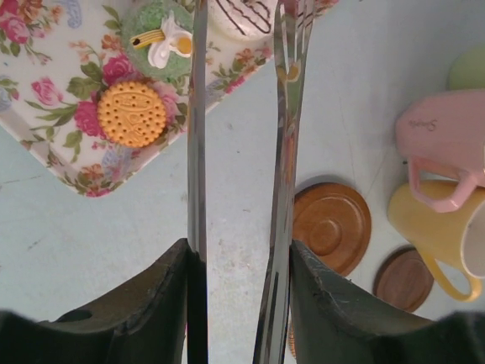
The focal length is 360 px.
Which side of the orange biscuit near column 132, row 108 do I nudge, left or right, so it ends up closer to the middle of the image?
left

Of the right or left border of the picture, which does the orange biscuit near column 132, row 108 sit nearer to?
left

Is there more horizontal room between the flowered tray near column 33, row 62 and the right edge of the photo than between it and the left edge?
yes

